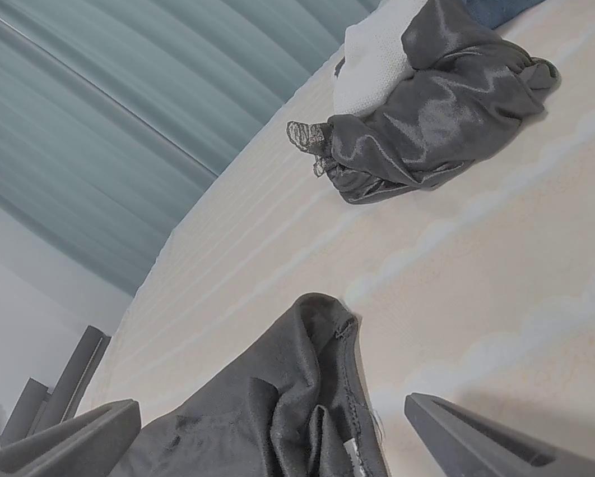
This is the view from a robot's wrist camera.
farther of the spot at pixel (440, 111) and the spot at pixel (36, 397) ... the spot at pixel (36, 397)
far object the spot at pixel (209, 95) vs the spot at pixel (493, 431) ... the spot at pixel (209, 95)
the spot at pixel (142, 5) vs the spot at pixel (210, 306) farther ... the spot at pixel (142, 5)
distance from the spot at pixel (440, 111) to the spot at pixel (36, 397) ... 268cm
